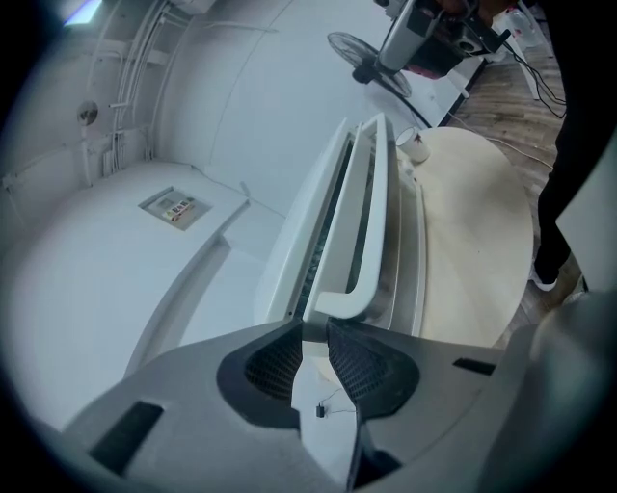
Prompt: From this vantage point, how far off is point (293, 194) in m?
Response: 1.491 m

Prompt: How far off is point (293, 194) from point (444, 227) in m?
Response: 1.430 m

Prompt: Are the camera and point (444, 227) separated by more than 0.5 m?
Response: no

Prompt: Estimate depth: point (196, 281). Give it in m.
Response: 0.825 m

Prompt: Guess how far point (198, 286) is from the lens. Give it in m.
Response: 0.814 m

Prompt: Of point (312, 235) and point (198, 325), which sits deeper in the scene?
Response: point (198, 325)

